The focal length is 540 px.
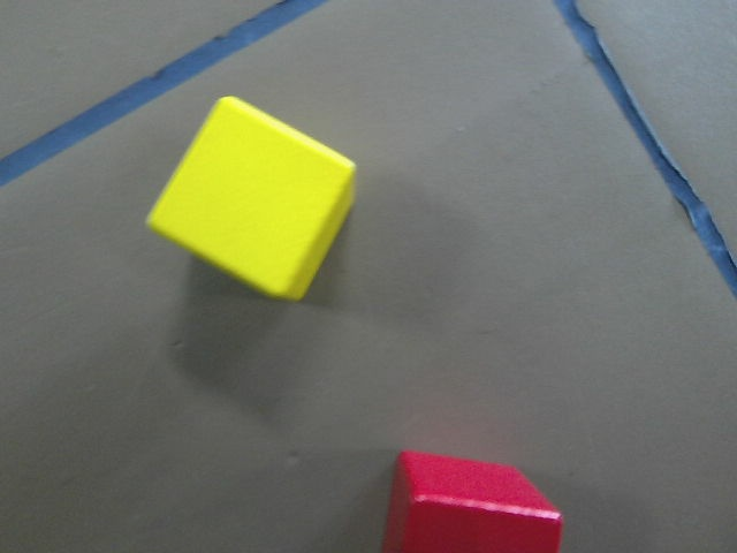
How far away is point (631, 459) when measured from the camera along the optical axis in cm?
22.1

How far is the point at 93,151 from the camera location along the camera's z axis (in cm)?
22.0

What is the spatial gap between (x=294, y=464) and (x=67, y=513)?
0.091 meters

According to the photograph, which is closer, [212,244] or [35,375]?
[212,244]

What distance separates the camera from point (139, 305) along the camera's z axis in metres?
0.217

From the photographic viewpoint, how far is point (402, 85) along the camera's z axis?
226 millimetres

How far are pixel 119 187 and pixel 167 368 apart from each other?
7.7 cm

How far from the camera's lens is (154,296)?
0.217 m

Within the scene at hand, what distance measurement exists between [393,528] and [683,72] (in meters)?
0.223

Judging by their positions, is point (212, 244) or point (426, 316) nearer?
point (212, 244)

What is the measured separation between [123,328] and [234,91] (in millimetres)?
107

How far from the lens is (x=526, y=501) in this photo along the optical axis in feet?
0.579

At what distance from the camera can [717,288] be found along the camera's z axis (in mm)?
226

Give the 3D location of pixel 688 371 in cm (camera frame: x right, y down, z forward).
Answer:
(13.4, 3.9, 22.4)

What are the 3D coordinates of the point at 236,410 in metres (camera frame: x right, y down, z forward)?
(-0.053, 0.053, 0.216)

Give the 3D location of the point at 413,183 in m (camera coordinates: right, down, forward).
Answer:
(0.019, -0.040, 0.224)

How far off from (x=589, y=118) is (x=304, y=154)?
0.429ft

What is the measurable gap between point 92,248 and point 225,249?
83 mm

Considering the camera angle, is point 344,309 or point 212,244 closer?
point 212,244

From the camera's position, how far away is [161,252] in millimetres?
219

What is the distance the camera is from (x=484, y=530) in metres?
0.168
